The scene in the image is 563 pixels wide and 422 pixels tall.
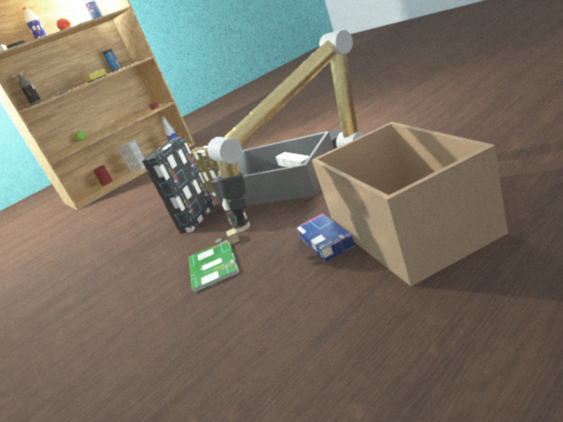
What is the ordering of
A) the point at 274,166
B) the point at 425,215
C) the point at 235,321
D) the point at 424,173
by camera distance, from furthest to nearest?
the point at 274,166 > the point at 424,173 > the point at 235,321 > the point at 425,215

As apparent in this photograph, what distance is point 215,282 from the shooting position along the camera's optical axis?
124.8 centimetres

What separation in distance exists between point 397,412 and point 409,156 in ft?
2.37

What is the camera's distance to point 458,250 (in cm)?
97.2

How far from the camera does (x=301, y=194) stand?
5.082 ft

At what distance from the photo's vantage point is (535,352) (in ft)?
2.37

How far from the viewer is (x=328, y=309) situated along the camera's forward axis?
0.99 m

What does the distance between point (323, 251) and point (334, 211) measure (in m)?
0.14

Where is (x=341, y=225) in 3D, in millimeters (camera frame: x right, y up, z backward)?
(168, -41, -1227)

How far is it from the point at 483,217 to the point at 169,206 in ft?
3.47

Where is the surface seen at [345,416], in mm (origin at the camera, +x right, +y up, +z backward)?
(106, -343, -735)

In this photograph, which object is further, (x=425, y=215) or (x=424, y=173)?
(x=424, y=173)

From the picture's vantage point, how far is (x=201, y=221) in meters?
1.68

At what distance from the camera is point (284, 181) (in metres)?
1.54

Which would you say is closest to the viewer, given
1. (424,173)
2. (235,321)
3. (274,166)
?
(235,321)

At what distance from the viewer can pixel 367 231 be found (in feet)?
3.47

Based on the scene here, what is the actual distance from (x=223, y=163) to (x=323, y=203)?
42.6 cm

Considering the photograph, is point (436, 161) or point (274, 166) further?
point (274, 166)

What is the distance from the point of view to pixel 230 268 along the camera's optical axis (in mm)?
1263

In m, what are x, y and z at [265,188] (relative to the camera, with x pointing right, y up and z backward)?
(-0.060, 0.081, -1.589)

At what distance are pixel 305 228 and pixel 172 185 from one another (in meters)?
0.56

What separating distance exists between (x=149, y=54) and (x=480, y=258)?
2.32 meters
